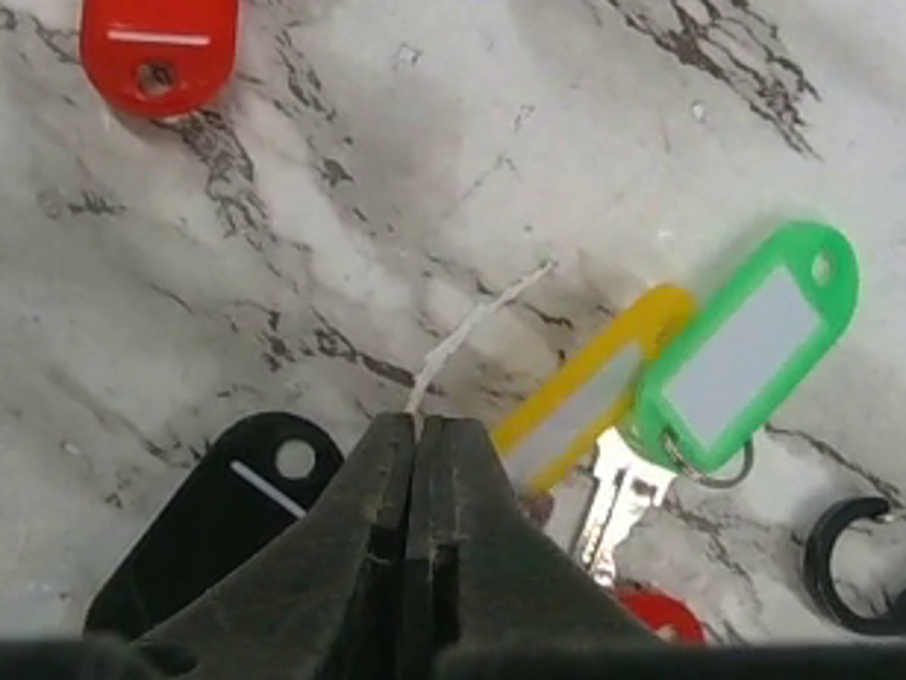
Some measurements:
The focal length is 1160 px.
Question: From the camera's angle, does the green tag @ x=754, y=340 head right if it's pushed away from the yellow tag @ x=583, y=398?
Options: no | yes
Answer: yes

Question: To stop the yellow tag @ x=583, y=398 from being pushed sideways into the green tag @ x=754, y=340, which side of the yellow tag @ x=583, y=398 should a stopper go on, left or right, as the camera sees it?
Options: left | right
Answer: right

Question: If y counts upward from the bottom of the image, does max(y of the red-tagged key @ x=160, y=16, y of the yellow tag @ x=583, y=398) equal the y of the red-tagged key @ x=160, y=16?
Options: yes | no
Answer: yes

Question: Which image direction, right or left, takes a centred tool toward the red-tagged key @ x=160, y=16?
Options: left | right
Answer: left

